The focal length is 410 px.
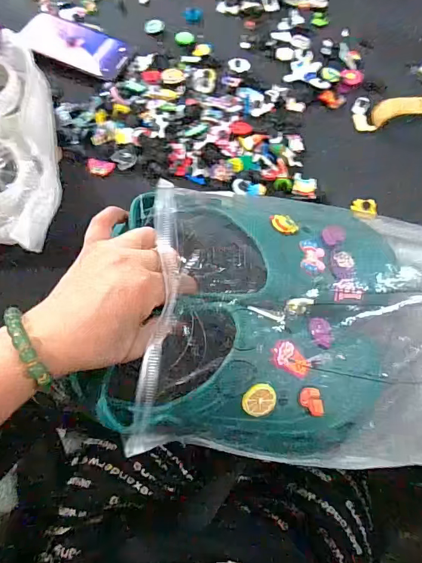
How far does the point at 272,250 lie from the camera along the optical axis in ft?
1.05

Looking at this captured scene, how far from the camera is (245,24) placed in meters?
0.61

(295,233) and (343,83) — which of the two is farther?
(343,83)

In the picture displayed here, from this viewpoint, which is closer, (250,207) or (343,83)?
(250,207)

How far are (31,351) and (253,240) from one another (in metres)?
0.18

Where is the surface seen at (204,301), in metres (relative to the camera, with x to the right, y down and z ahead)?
(-0.004, 0.014, 0.290)

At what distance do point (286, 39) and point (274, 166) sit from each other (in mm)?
244

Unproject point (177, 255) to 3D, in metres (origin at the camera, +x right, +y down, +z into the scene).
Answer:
(-0.024, -0.019, 0.294)

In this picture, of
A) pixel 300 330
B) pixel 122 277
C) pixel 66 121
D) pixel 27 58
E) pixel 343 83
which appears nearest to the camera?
pixel 122 277

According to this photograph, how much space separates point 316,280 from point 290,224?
0.05 metres

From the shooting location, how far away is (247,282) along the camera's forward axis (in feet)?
0.99

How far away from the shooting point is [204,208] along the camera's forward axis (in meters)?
0.32

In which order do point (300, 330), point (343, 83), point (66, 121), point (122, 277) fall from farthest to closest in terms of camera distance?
1. point (343, 83)
2. point (66, 121)
3. point (300, 330)
4. point (122, 277)

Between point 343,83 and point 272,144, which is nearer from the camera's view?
point 272,144

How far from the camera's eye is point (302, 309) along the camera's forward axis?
321mm

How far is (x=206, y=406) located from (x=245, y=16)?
1.953 feet

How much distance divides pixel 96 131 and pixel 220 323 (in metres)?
0.34

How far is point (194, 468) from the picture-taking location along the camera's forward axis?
1.718ft

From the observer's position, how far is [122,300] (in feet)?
0.91

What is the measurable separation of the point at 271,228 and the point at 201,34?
0.42 meters

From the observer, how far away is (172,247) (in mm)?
296

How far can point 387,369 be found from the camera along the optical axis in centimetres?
33.6

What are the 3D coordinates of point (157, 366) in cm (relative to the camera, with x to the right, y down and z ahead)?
(-3.6, 5.7, 27.6)
